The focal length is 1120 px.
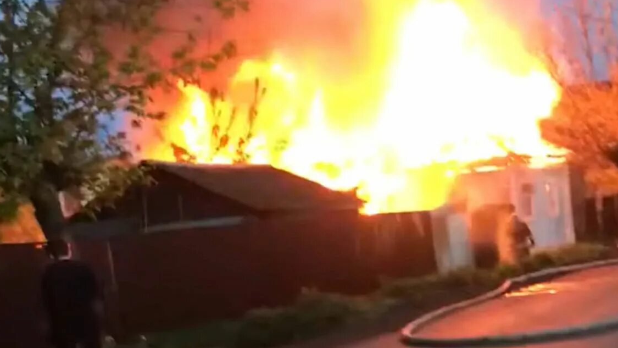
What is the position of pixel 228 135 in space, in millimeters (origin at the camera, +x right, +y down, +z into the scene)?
(-2405, -1153, 33582)

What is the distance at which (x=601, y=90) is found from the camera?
33.0 m

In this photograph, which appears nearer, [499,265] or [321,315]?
[321,315]

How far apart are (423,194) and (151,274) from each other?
18784 millimetres

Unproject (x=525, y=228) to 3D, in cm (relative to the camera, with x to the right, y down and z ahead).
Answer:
(531, 133, 2734)

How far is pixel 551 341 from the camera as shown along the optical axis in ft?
42.6

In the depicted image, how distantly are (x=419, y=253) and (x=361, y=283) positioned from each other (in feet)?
9.33

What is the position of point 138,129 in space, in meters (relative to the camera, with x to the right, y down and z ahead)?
(-2.87, -0.75, 18.80)

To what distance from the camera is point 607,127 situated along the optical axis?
1277 inches

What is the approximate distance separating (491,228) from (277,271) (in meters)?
8.85

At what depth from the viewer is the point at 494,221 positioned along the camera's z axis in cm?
2611

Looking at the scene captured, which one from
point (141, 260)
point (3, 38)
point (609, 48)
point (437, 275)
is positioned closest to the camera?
point (3, 38)

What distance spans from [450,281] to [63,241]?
35.0ft

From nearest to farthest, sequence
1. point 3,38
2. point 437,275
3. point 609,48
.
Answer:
point 3,38, point 437,275, point 609,48

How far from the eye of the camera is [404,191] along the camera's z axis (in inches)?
1321

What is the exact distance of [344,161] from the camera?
109 ft

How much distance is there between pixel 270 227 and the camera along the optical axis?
18597mm

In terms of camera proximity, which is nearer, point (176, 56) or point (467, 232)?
point (176, 56)

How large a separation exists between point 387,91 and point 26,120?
2400 cm

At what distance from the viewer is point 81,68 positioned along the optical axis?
13.5 metres

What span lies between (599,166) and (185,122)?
13.1 metres

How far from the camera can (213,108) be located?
1311 inches
